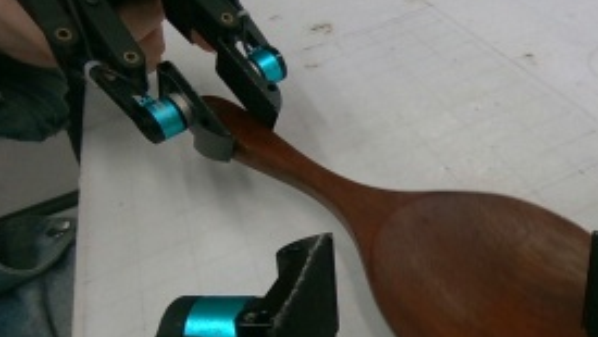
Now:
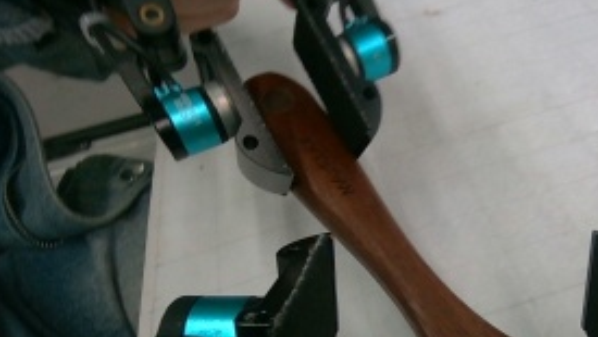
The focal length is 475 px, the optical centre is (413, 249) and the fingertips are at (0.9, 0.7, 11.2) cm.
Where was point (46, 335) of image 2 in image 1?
out of view
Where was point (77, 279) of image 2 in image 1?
[11, 328]
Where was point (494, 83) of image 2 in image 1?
[360, 113]
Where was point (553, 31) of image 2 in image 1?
[406, 70]
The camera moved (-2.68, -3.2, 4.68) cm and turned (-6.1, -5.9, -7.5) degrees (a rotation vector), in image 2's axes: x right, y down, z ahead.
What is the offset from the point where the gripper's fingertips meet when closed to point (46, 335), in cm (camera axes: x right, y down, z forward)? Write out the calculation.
Match in image 1: out of view, so can't triangulate
Depth: about 26.0 cm
Right of the camera: about -20.4 cm
Down from the camera: about 4.8 cm
From the fingertips = (right, down, depth) - fingertips = (-20.4, 4.8, 26.0) - (0.9, 0.7, 11.2) = (-21.3, 4.1, 14.8) cm
Between the fingers? no
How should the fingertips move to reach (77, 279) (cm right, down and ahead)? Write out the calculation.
Match in image 1: (11, 328)
Lens distortion: small
With the camera's turn undone = (11, 328) rotated by (6.1, 5.9, 7.5) degrees = (87, 227)
Disparity in y = 227 - 279 = -52 px
Pixels from centre = 227 - 249 = -22 px
Depth = (focal length * move down - pixels from centre * move ahead) / disparity = (475 * (-3.2) - (-22) * 4.68) / (-52) = (-1520 - (-102.96)) / (-52) = -1417.04 / (-52) = 27.3 cm
Right of the camera: about -19.6 cm
Down from the camera: about 1.8 cm
From the fingertips = (right, down, depth) - fingertips = (-19.6, 1.8, 27.3) - (0.9, 0.7, 11.2) = (-20.5, 1.1, 16.1) cm
Between the fingers? no
